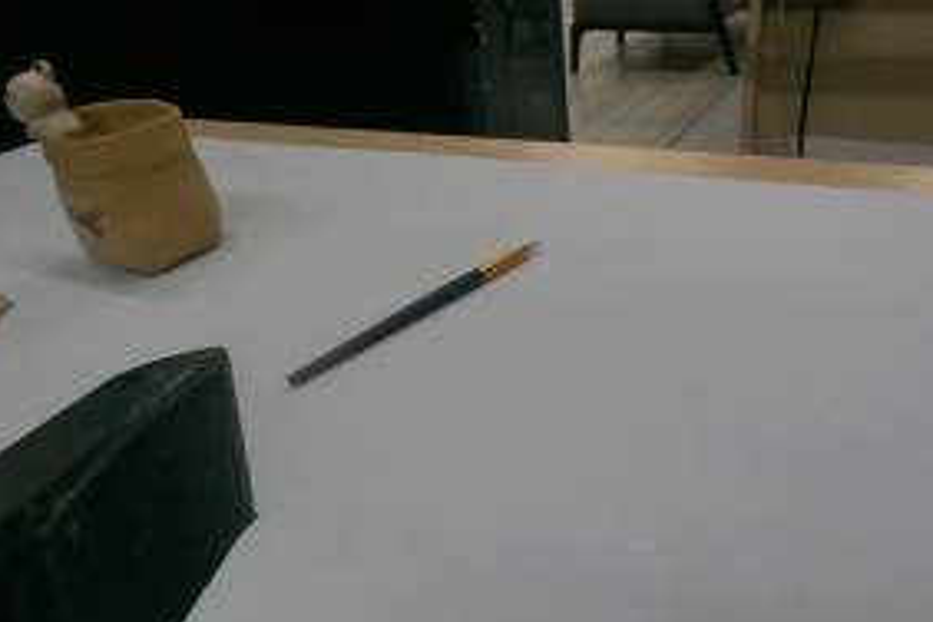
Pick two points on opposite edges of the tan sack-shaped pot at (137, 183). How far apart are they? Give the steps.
Real size ≈ 7.6 cm
Opposite edges: (57, 192), (183, 127)
Apparent size = sqrt((183 - 57)^2 + (192 - 127)^2) = 142 px
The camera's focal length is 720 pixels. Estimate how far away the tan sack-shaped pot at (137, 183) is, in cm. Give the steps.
Depth = focal length * real size / apparent size = 720 * 7.6 / 142 = 38.5 cm
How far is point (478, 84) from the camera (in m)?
1.619
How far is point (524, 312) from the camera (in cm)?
32.6
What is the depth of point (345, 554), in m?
0.222
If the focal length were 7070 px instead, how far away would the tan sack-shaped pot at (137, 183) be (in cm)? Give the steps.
Depth = focal length * real size / apparent size = 7070 * 7.6 / 142 = 378.4 cm
